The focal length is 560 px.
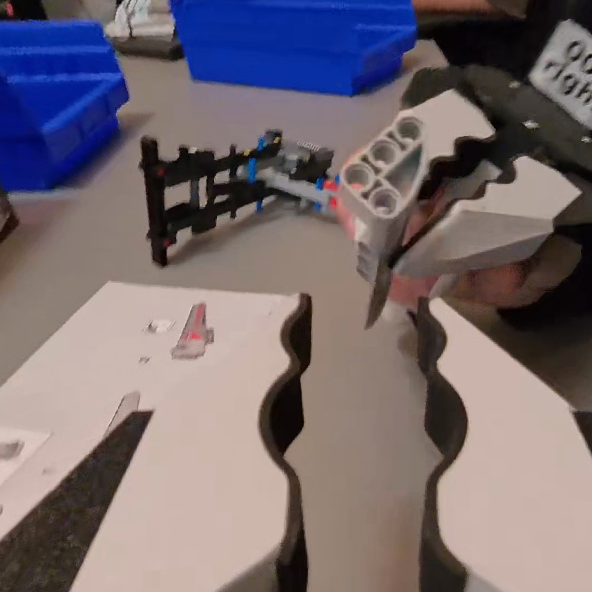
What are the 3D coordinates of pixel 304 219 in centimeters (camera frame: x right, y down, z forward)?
(1.1, -5.6, 45.8)

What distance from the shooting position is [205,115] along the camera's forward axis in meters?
0.732

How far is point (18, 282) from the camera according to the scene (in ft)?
1.360

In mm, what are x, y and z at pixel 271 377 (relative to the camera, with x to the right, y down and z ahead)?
(-4, 16, 103)

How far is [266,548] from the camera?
0.227 ft

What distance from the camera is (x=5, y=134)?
517 millimetres

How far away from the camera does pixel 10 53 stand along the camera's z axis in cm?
68.1

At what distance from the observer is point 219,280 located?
390mm

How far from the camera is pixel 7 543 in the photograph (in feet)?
0.245

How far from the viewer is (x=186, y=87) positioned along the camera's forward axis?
86.2 cm

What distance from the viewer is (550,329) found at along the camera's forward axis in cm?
30.2
